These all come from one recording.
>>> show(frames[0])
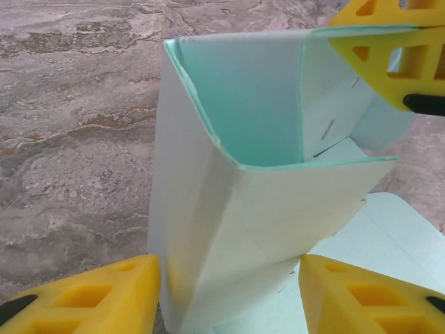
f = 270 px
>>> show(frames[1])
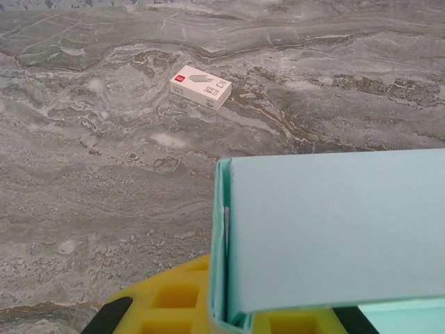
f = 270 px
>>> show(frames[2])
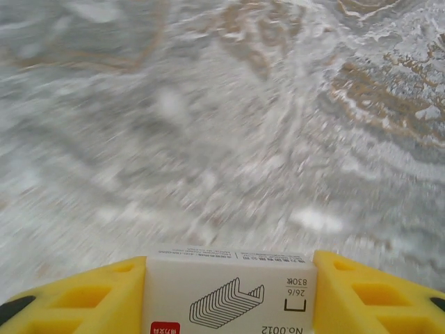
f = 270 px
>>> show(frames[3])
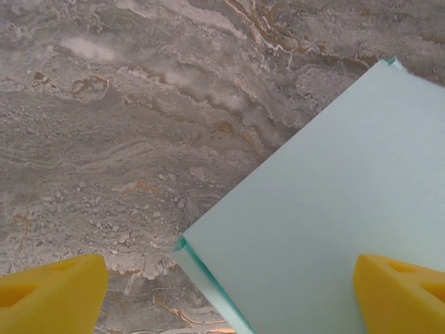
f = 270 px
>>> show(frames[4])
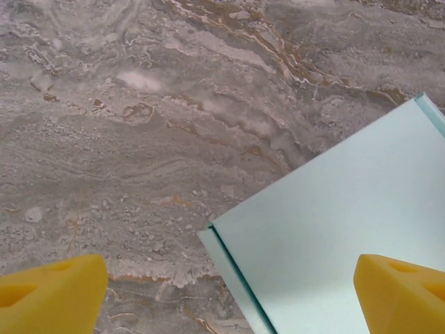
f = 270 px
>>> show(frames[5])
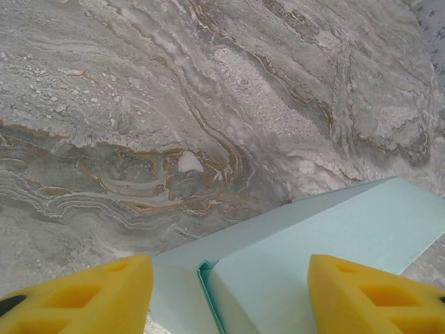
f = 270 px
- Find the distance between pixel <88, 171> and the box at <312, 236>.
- ~5.7 in
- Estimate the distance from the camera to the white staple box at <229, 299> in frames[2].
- ~3.0 in
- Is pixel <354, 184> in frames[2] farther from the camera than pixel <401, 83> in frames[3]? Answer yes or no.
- Yes
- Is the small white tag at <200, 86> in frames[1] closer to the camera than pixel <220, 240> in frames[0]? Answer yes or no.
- No
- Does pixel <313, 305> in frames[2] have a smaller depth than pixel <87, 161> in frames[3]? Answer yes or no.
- Yes
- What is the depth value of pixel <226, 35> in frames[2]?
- ~6.3 in
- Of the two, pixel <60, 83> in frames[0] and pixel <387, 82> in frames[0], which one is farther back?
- Pixel <60, 83> in frames[0]
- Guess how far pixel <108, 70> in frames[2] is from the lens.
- ~6.1 in
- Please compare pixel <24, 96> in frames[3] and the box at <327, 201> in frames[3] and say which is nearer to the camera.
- The box at <327, 201> in frames[3]
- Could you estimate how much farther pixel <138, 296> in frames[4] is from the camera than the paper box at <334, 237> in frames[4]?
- ~1.1 in
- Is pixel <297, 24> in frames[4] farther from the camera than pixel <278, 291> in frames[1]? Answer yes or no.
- Yes
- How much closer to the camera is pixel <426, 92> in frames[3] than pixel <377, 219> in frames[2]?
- 1.4 in
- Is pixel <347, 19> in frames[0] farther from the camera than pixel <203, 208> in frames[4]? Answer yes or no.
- No
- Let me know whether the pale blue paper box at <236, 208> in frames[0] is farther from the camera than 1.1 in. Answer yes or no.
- Yes
